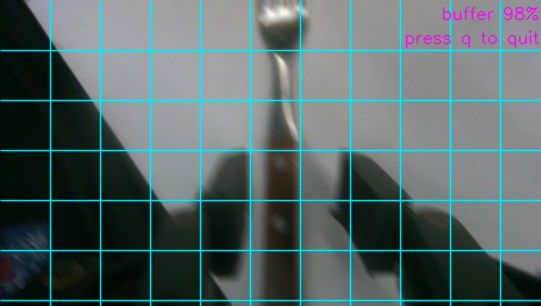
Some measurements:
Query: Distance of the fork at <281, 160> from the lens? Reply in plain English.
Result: The camera is 125 millimeters from the fork at <281, 160>.
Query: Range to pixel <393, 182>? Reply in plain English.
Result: Looks like 77 millimeters.
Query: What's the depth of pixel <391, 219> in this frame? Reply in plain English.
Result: That's 70 millimeters.
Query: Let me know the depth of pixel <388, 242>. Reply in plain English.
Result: Looks like 72 millimeters.
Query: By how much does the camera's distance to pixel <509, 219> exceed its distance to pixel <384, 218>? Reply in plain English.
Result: Looks like 50 millimeters.
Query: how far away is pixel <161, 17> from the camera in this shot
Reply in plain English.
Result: Depth: 146 millimeters.
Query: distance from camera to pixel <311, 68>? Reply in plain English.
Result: 135 millimeters or so.
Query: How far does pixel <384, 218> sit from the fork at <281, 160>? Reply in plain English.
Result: Somewhere around 62 millimeters.
